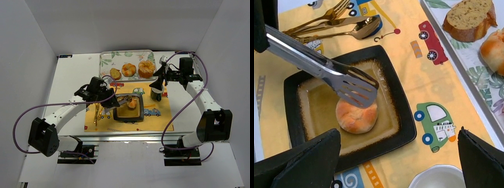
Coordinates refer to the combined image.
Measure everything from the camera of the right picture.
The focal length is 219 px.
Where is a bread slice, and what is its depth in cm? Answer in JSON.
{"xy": [469, 17], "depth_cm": 41.1}
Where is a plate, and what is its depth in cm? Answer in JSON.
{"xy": [408, 124], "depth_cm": 34.9}
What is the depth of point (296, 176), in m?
0.090
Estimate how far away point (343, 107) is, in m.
0.337
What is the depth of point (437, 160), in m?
0.348
